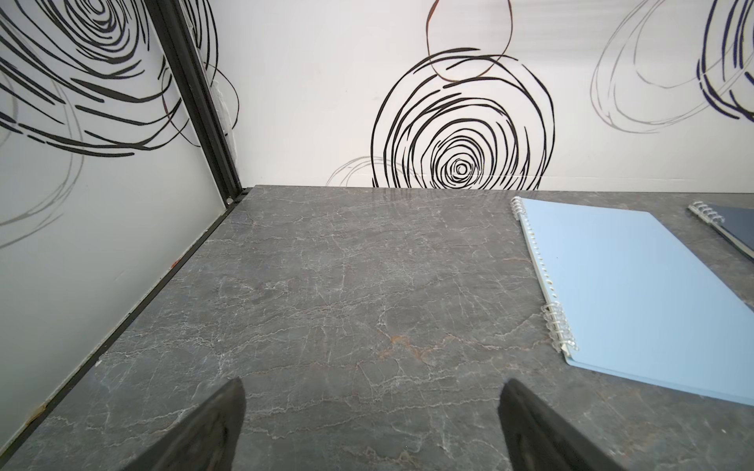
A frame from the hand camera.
- How far does the spiral at (467, 133) sit from the gripper fingertips, in cm?
- 44.8cm
- Horizontal alignment with the light blue cover at (661, 324) requires moving which way, left or right?
- right
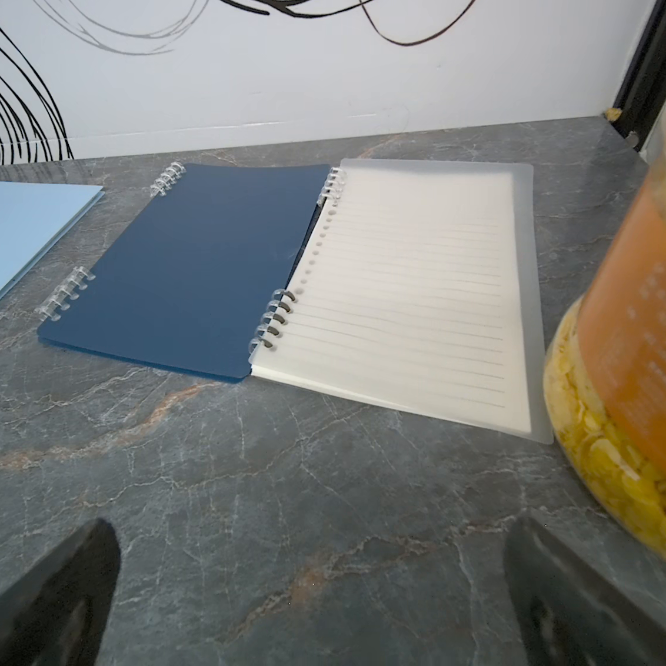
- How far does the navy notebook at (165, 306) sit from the gripper fingertips, in cm?
- 20.5cm
- Horizontal alignment with the lined page at (403, 329) requires moving which way, left or right?
- right
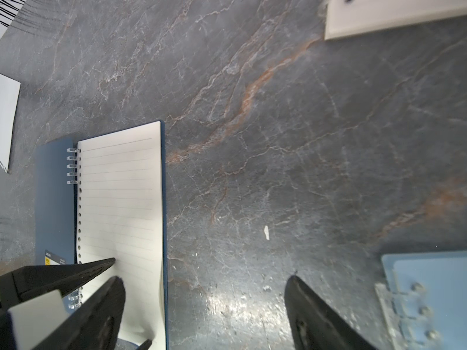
- How far does the thin cream lined page sit from the gripper fingertips, in cm?
- 16.4cm
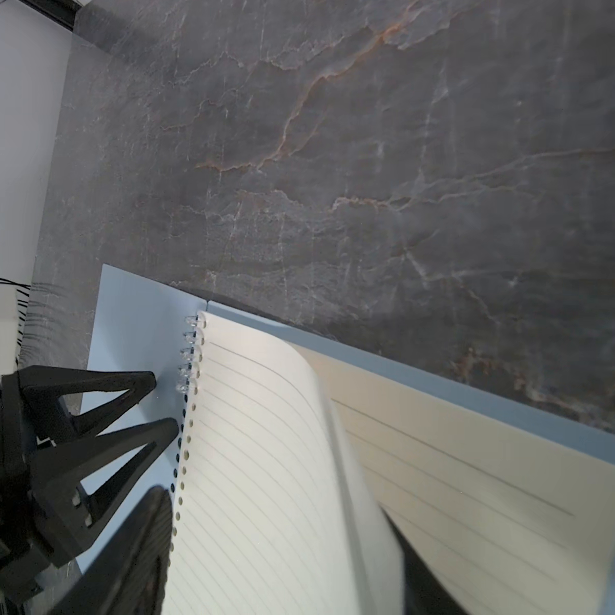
- How far does the page at (279, 530) sit from the gripper fingertips, in cm?
- 8.0cm
